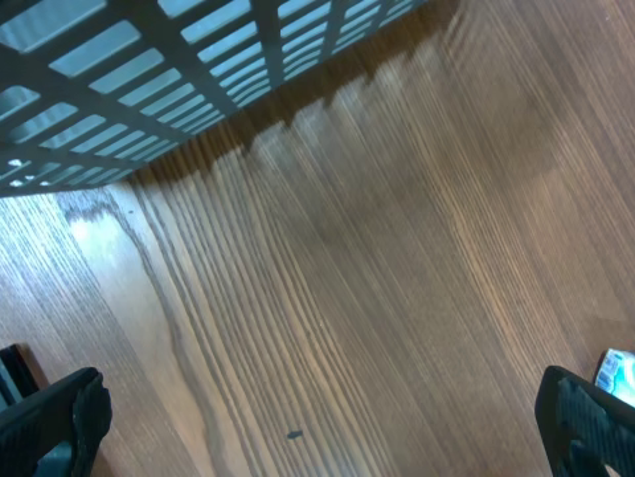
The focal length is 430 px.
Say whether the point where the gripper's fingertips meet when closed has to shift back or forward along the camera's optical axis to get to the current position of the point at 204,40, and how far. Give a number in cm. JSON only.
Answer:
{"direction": "forward", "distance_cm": 6.1}

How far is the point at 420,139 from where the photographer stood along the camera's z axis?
33.6 centimetres

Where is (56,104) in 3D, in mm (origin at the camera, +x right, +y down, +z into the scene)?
(-87, -45, 143)

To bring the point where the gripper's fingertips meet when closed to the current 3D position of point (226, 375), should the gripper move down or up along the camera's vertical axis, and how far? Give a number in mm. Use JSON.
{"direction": "down", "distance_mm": 76}

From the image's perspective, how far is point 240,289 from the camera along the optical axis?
34.2 centimetres

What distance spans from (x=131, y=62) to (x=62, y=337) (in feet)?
0.930

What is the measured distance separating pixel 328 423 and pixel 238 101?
254 millimetres

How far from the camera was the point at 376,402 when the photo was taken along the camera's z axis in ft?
1.133

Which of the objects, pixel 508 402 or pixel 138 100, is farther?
pixel 508 402

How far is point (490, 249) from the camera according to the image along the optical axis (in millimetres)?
339

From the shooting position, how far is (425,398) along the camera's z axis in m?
0.345

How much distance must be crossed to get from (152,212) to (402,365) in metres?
0.232

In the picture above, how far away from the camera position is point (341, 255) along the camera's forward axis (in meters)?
0.340

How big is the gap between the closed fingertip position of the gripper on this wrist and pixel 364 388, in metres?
0.267

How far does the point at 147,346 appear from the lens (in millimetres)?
345

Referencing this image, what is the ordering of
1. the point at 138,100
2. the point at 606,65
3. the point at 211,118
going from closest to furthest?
the point at 138,100 < the point at 211,118 < the point at 606,65

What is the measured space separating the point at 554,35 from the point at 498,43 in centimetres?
4.6

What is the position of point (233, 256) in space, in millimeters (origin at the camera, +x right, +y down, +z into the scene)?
(-66, 14, 341)

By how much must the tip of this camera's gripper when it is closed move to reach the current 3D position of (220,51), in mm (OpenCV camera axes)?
(-40, -110, 79)

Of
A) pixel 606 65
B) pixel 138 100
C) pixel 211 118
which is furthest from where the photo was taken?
pixel 606 65

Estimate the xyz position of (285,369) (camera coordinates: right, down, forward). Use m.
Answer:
(-0.026, 0.105, 0.345)

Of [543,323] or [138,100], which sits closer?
[138,100]

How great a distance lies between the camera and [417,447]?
0.347 metres

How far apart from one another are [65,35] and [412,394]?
326mm

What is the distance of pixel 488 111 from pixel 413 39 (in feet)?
0.268

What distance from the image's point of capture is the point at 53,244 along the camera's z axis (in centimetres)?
34.1
